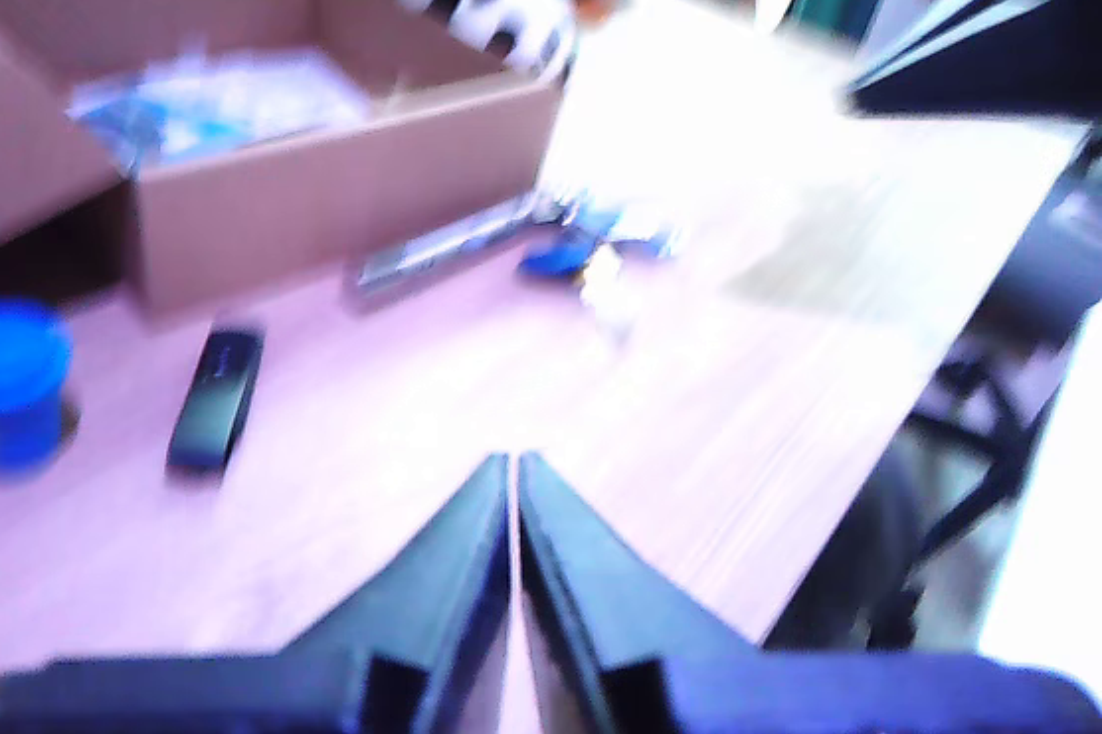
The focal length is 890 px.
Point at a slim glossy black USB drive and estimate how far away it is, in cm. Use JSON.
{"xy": [216, 398], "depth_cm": 28.3}
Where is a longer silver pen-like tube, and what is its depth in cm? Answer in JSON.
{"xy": [450, 242], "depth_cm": 37.5}
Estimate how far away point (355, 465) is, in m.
0.285
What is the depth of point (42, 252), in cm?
34.5
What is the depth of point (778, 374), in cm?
36.1
